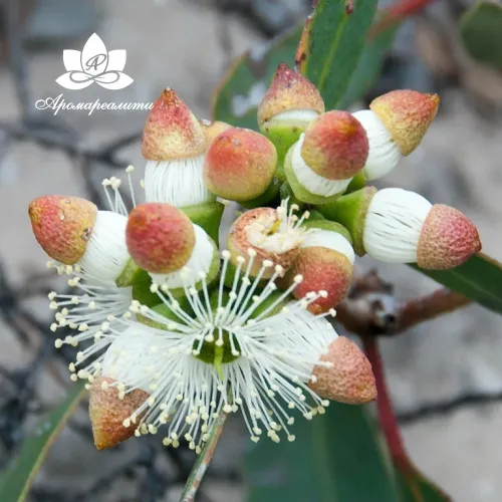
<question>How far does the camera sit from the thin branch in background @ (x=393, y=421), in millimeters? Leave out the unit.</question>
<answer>217</answer>
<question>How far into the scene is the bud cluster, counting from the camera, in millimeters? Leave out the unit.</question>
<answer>152</answer>
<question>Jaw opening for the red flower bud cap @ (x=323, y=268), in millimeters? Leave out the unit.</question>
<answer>7</answer>
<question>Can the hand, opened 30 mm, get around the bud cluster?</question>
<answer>No.</answer>
